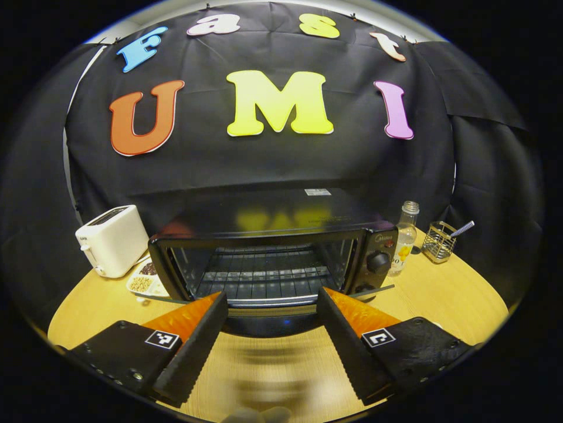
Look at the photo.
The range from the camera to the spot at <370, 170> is 0.580 metres.
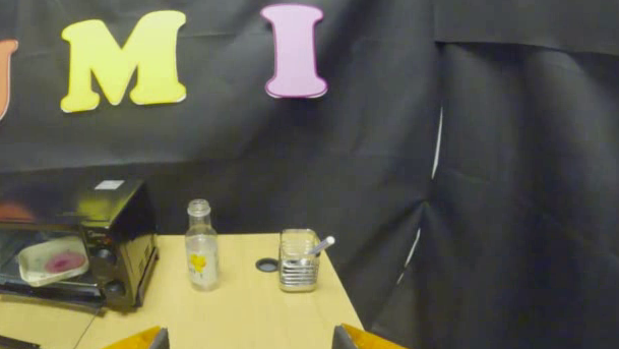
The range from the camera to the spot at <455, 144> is 0.869 metres.
